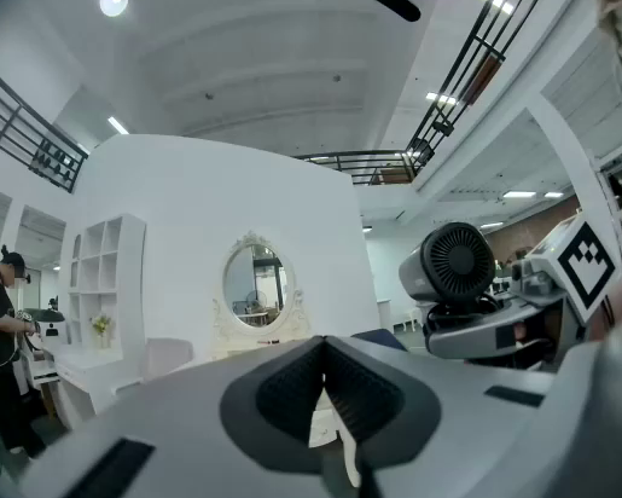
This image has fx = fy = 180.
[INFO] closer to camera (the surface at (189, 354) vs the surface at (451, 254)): the surface at (451, 254)
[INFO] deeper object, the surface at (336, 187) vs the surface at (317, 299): the surface at (336, 187)
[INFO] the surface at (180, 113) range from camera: 10.2 ft
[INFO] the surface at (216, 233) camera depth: 4.1 ft
